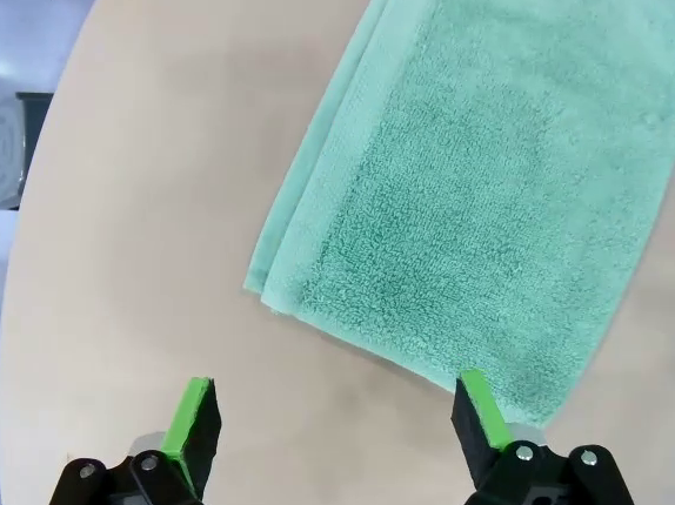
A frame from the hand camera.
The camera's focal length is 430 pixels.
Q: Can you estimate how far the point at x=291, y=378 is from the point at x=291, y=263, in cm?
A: Around 6.1 cm.
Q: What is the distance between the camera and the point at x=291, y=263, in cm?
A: I'd say 21.0 cm.
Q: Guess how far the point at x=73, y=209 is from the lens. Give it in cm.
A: The depth is 23.2 cm.
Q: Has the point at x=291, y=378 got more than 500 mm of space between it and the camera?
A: No
